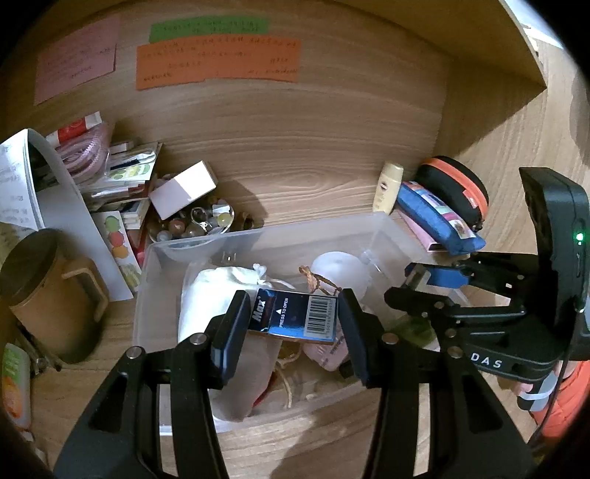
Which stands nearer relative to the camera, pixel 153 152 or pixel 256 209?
pixel 153 152

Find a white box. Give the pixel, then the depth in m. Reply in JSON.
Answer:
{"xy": [183, 188], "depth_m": 0.212}

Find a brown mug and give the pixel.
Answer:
(48, 291)

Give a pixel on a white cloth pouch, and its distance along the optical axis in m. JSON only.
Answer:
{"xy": [218, 295], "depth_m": 0.117}

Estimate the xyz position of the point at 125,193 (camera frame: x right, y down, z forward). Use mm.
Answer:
(-152, -40, 159)

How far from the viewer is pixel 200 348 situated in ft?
0.229

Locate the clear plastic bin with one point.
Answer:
[266, 236]

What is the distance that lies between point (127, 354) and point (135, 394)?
0.073ft

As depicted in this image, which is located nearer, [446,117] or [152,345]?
[152,345]

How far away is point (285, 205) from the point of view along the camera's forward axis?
0.357 meters

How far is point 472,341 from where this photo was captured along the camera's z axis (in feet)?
0.290

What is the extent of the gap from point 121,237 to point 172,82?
0.608 ft

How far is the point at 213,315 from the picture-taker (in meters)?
0.109

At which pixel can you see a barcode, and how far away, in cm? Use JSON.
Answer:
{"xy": [320, 317], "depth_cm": 11.5}

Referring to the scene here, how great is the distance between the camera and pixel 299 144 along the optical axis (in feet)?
1.002

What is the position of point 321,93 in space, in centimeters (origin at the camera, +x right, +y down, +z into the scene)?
(3.7, -20.0, 26.5)

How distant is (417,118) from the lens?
335 mm

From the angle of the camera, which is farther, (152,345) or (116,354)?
(116,354)

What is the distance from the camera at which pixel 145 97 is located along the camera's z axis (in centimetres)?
18.8

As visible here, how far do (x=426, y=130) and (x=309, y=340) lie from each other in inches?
17.41

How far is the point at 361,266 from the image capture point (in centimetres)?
24.1

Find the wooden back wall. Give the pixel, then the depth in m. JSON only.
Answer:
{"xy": [218, 63], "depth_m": 0.198}

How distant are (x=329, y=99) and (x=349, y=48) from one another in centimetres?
8.9
